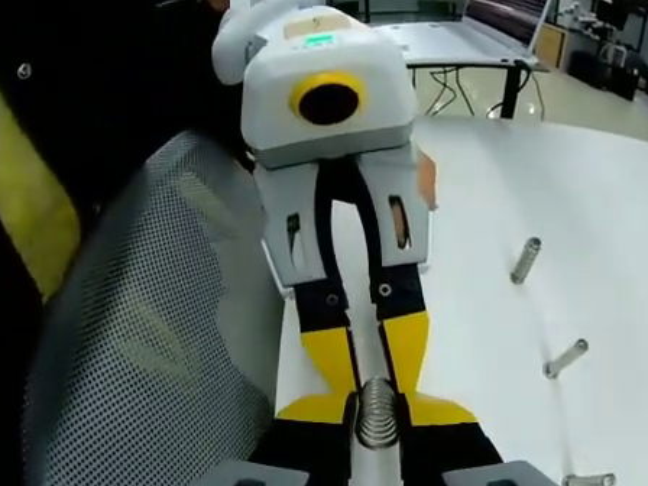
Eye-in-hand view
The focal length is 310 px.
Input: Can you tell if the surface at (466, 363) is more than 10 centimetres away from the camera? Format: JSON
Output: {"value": true}
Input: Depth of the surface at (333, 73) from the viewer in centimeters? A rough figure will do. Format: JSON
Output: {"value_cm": 10}
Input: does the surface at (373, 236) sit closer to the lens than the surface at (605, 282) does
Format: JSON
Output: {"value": true}
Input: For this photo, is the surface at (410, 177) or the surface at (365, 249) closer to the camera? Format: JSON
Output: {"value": "surface at (410, 177)"}
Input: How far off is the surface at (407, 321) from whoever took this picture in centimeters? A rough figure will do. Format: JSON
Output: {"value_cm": 13}
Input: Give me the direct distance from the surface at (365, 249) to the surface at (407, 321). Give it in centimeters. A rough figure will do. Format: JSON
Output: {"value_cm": 20}
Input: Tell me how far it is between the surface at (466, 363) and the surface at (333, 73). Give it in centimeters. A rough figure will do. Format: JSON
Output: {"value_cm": 24}
